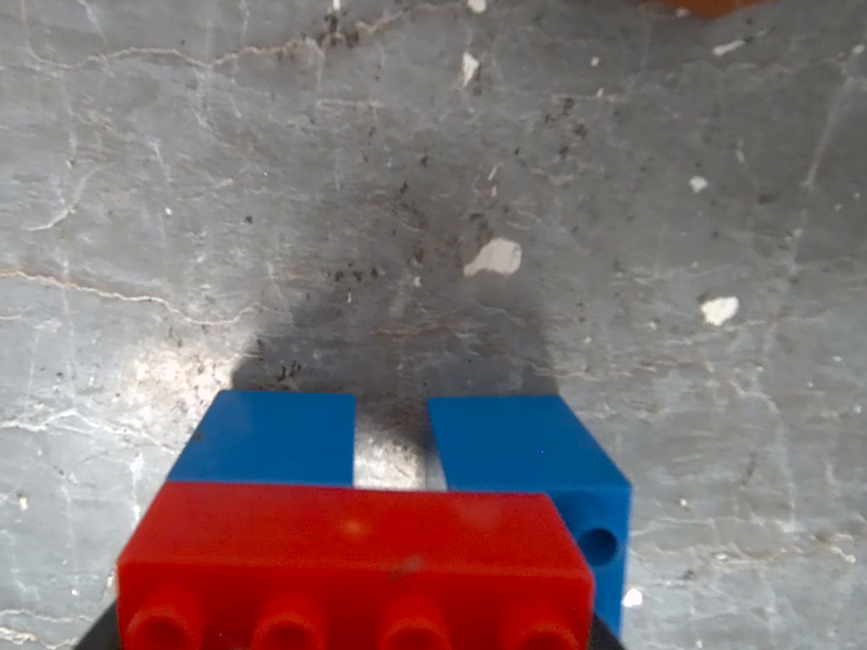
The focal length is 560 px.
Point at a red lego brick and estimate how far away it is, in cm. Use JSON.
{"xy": [348, 626], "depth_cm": 7.6}
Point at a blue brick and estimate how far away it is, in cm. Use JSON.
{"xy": [510, 445], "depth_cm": 11.4}
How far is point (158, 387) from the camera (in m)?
0.136
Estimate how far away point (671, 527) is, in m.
0.139
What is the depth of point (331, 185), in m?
0.124
